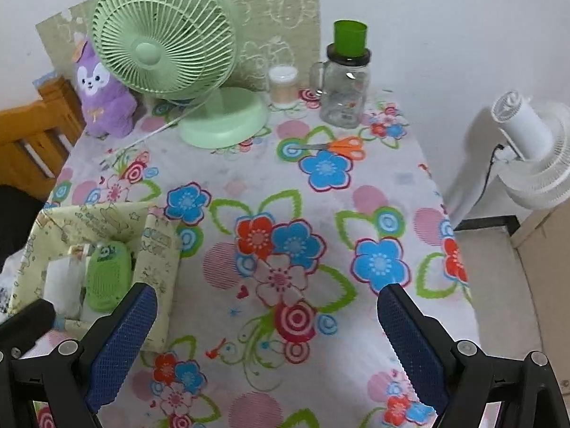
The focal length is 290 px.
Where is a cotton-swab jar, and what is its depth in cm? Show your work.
Pixel: (283, 86)
Edges: (267, 86), (298, 86)
Size in the image = 298 − 267 = 31 px
True size ≈ 5.6 cm
Distance = focal length × true size ÷ size in the image = 290 × 5.6 ÷ 31 = 52.4 cm
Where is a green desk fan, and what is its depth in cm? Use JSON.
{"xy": [165, 34], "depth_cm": 28.0}
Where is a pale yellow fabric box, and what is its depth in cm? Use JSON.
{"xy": [160, 261], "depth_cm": 30.9}
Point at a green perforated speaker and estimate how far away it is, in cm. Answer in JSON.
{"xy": [108, 275], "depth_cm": 31.4}
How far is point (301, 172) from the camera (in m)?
0.45
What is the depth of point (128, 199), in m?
0.45
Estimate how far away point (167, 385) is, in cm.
28.0
